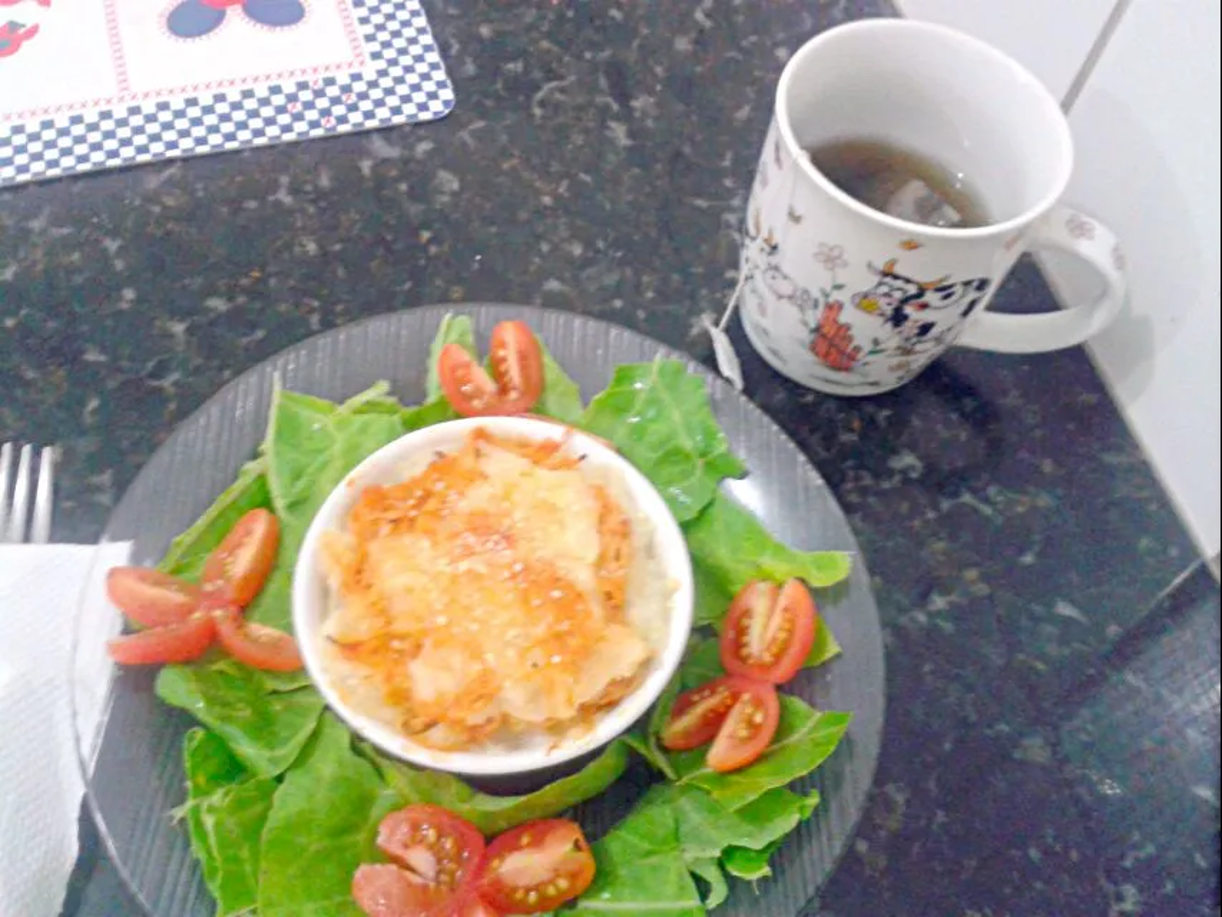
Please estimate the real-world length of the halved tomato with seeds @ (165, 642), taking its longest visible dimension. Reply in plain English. About 2.9 cm, I think.
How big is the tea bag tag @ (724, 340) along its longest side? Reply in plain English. Roughly 4.0 cm at its longest.
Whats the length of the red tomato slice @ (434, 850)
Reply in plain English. Maybe 2.9 cm.
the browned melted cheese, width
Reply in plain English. 8.8 cm wide.
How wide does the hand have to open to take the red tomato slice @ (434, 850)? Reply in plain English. Roughly 2.0 cm.
